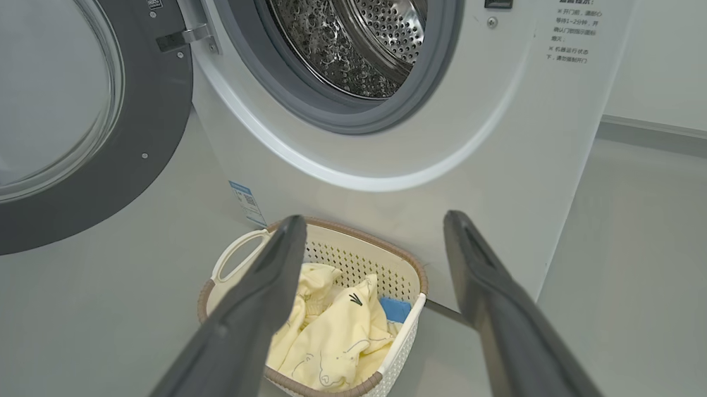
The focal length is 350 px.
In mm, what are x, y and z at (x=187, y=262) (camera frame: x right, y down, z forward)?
(-328, 127, 720)

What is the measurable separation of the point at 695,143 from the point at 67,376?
1.366m

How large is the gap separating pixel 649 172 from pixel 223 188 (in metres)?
1.007

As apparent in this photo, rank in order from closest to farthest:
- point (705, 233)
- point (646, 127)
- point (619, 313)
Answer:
point (619, 313)
point (705, 233)
point (646, 127)

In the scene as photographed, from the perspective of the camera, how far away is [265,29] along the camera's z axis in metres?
0.457

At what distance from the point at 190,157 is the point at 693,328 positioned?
118.0 centimetres

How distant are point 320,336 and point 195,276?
1.130 feet

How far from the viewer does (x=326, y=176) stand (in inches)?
20.09

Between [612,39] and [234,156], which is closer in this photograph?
[612,39]

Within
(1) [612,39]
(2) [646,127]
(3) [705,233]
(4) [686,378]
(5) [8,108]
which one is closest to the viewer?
(1) [612,39]

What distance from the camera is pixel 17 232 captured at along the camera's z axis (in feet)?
1.422

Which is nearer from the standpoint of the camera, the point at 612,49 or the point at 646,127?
the point at 612,49

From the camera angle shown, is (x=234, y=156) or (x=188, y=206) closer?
(x=234, y=156)

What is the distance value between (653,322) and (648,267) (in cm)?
11.0

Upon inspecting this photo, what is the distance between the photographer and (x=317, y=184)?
527mm

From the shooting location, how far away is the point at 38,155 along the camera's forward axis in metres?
0.408

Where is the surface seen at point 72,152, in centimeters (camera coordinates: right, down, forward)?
(-33.7, -5.6, 42.9)

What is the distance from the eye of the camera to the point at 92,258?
2.537 feet

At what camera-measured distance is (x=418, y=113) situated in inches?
14.55

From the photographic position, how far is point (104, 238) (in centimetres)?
82.0

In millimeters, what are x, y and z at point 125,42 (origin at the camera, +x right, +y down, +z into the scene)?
(-264, -182, 405)

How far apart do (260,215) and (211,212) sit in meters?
0.184

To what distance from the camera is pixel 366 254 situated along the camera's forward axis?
0.532m
